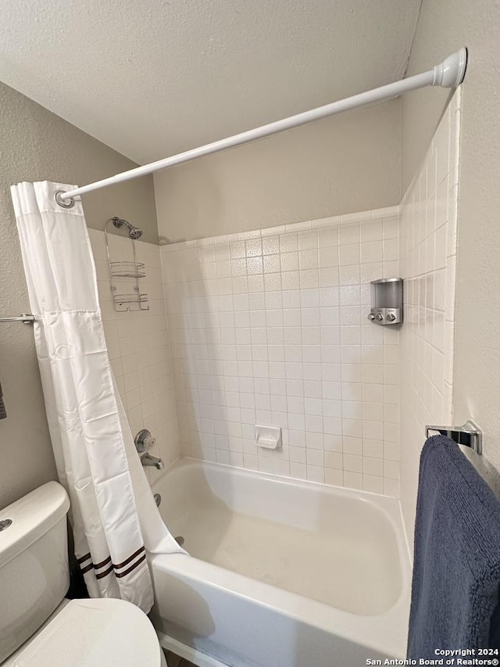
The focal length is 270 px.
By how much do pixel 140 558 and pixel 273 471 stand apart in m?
0.85

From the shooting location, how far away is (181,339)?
72.2 inches

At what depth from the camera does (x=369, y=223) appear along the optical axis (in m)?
1.34

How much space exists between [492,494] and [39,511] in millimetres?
1264

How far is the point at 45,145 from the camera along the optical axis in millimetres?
1143

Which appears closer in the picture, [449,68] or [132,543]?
[449,68]

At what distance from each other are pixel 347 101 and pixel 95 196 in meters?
1.26

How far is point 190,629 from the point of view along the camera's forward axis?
1.10 metres

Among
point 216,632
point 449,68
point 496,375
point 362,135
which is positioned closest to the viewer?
point 496,375

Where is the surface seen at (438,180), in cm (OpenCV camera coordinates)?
(48, -39, 69)

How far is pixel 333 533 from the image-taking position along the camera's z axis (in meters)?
1.53

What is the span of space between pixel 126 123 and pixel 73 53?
37 centimetres

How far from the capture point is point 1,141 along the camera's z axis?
1002 millimetres

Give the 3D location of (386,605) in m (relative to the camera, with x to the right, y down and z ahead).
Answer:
(0.57, 1.14, 1.13)

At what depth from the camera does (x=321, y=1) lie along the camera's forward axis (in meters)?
0.83

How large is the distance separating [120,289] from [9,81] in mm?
877

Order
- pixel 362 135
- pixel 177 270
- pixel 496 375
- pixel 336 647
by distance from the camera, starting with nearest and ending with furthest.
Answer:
pixel 496 375 → pixel 336 647 → pixel 362 135 → pixel 177 270

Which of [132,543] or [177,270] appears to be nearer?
[132,543]

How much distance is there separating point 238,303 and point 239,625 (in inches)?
55.7

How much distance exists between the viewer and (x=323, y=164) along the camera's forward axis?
139cm

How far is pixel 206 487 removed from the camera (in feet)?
6.04

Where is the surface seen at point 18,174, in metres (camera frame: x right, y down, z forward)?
(-0.90, -0.62, 1.05)

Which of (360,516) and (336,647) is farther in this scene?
(360,516)
